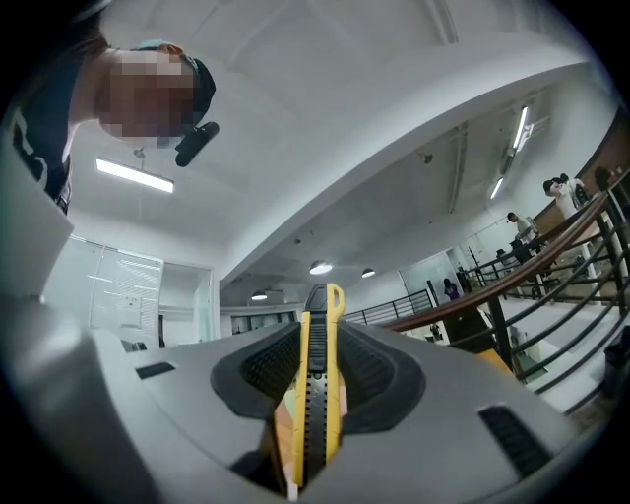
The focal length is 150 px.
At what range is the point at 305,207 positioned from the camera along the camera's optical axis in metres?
1.45

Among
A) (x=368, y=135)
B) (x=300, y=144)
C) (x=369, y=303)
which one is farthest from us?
(x=369, y=303)

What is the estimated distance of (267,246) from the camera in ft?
6.40

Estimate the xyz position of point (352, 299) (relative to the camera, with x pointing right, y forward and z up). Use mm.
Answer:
(1968, 7628, -2646)

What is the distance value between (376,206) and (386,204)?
0.32 m

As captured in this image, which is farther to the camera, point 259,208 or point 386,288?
point 386,288

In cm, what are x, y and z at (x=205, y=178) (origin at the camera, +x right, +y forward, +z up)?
(-211.4, 228.9, 137.1)

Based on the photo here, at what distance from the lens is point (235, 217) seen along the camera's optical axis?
292.9 centimetres

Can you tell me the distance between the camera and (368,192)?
3450 millimetres

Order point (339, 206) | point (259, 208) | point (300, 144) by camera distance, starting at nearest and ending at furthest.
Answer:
1. point (300, 144)
2. point (259, 208)
3. point (339, 206)

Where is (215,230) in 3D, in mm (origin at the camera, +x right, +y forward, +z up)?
(-2336, 3041, 454)

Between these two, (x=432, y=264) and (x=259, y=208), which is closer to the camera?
(x=259, y=208)

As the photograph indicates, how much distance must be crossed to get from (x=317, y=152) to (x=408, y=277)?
718.3cm

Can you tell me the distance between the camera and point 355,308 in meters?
7.42

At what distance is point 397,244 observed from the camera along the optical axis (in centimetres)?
604.9

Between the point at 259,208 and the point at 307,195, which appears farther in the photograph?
the point at 259,208

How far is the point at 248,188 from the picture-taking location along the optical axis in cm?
279.9

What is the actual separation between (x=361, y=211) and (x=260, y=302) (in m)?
5.01

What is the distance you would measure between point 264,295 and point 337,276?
3.94 m

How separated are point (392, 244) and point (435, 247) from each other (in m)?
1.87

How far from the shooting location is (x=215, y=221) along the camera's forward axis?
10.294 feet

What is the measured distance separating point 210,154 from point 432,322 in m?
3.48

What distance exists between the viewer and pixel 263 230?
1904mm
